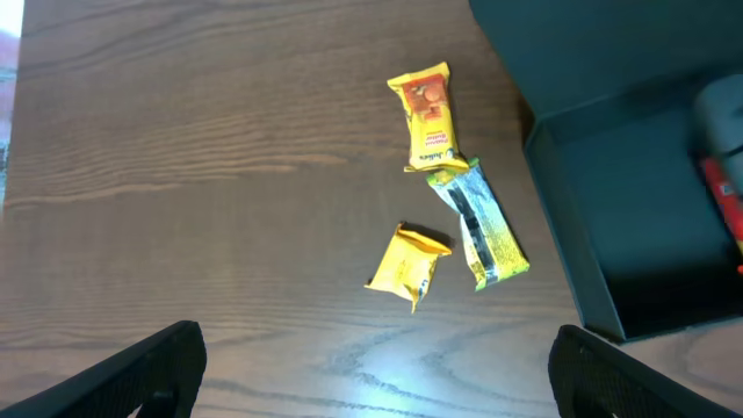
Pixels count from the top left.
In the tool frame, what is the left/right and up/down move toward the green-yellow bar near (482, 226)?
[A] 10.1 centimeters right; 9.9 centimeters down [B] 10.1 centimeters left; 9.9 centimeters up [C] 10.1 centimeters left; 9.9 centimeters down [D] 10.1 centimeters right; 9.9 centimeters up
[A] 10.1 centimeters right; 9.9 centimeters down
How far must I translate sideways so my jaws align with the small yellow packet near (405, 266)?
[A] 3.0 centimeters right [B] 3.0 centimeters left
[A] 3.0 centimeters right
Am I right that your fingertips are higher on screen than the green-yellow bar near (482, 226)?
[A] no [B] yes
[A] no
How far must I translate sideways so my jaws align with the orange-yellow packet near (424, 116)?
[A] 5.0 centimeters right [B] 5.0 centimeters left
[A] 5.0 centimeters right
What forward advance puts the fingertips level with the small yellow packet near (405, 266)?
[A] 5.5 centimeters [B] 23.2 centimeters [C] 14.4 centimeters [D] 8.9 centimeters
[B] 23.2 centimeters
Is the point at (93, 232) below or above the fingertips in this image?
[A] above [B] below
[A] above
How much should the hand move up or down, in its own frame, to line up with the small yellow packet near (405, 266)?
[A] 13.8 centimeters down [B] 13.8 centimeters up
[A] 13.8 centimeters down
